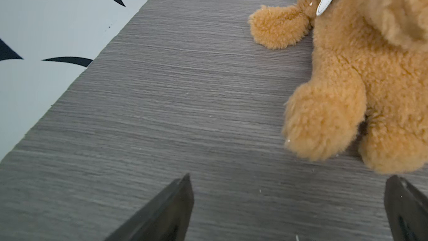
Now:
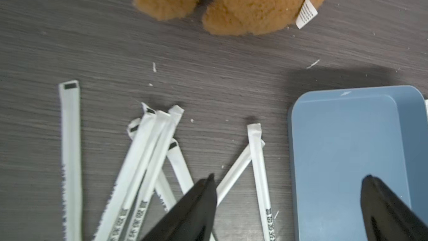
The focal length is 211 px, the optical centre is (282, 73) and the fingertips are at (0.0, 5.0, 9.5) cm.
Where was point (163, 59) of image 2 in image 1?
[310, 227]
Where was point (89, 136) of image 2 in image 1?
out of view
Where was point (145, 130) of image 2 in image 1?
out of view
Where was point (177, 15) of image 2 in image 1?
[339, 150]
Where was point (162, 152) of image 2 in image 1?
out of view
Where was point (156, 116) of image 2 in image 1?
out of view
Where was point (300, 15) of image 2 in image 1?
out of view
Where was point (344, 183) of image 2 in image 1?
out of view
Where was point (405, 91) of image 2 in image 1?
out of view
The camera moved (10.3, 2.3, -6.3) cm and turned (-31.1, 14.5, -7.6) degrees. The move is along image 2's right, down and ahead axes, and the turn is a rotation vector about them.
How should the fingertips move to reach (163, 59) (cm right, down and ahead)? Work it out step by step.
Same point in image 1: (310, 227)
Lens distortion: small
With the camera's turn undone = (310, 227) rotated by (31.1, -14.5, 7.6) degrees = (245, 91)
Disparity in x = 245 - 163 = 82 px
Pixels from centre = 245 - 282 = -37 px
Depth = (focal length * move right - pixels from centre * move ahead) / disparity = (211 * 10.3 - (-37) * (-6.3)) / 82 = (2173.3 - 233.1) / 82 = 1940.2 / 82 = 23.7 cm
Right of the camera: about -13.4 cm
Down from the camera: about -1.4 cm
From the fingertips = (right, down, depth) - fingertips = (-13.4, -1.4, 23.7) - (0.0, 5.0, 9.5) = (-13.4, -6.4, 14.2) cm
Between the fingers? no
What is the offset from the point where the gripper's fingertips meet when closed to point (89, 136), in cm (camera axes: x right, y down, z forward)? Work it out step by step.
Same point in image 1: out of view, so can't triangulate
Depth: about 20.4 cm
Right of the camera: about -18.8 cm
Down from the camera: about 5.8 cm
From the fingertips = (right, down, depth) - fingertips = (-18.8, 5.8, 20.4) - (0.0, 5.0, 9.5) = (-18.8, 0.8, 10.9) cm
Between the fingers? no
